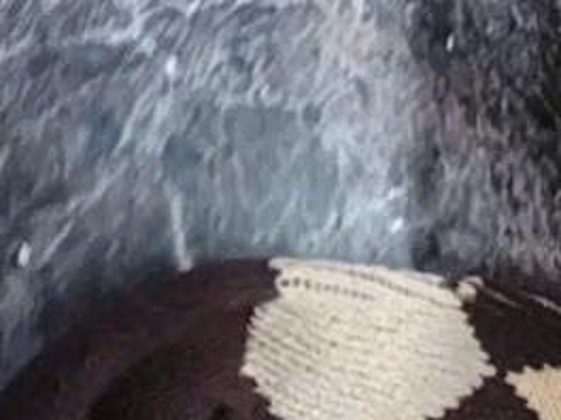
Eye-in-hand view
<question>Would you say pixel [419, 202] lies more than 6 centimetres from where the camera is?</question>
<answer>yes</answer>
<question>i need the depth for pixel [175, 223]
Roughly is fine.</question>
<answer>roughly 10 centimetres</answer>
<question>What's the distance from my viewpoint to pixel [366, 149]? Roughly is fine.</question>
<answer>roughly 11 centimetres</answer>
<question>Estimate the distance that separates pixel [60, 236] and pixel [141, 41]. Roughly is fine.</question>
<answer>roughly 3 centimetres</answer>
